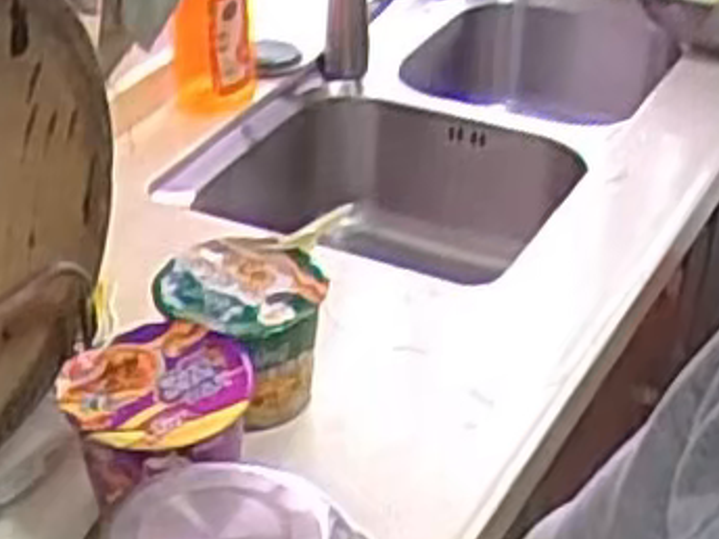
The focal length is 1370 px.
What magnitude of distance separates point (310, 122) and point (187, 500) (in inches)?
39.00

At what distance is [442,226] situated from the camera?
72.04 inches

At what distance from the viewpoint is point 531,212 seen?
6.126 feet

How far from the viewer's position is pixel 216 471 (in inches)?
34.95

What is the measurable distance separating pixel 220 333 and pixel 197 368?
4.7 cm

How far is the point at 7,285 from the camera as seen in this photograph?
977 mm

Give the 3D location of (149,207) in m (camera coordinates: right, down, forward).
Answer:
(-0.230, -0.067, 1.494)

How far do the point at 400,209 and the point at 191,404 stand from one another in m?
0.864

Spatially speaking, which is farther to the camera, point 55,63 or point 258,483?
point 55,63

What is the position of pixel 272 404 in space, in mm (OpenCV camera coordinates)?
(-69, 108, 1090)

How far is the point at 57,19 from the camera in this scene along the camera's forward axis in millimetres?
980

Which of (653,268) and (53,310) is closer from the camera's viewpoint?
(53,310)

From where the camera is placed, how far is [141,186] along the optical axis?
4.937 ft

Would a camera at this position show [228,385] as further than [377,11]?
No

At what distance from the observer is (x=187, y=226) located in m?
1.492

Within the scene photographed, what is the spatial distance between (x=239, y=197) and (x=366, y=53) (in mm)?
301

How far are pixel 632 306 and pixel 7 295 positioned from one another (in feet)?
1.888

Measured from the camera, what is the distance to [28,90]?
955mm

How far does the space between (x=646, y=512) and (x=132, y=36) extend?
1.010 m

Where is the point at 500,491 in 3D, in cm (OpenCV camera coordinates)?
(10.8, 17.0, 104.9)

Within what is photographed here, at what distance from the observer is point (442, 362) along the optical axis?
4.064ft

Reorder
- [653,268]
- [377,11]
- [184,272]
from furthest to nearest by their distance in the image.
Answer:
[377,11], [653,268], [184,272]

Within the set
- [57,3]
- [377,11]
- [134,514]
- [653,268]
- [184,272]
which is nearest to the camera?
[134,514]
